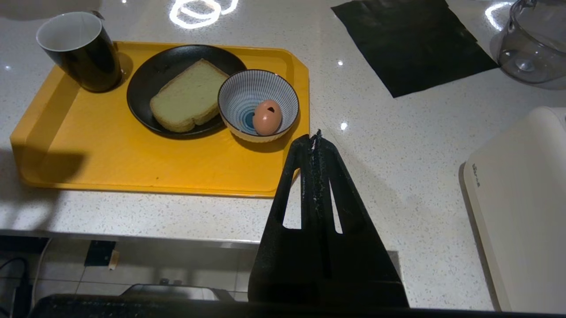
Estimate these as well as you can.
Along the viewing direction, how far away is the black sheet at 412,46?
around 0.579 m
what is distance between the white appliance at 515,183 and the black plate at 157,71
around 0.548 m
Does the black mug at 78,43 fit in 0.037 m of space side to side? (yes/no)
no
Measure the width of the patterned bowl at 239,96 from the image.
around 0.113 m
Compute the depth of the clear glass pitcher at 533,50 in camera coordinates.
around 0.489 m
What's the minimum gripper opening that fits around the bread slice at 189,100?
around 0.131 m
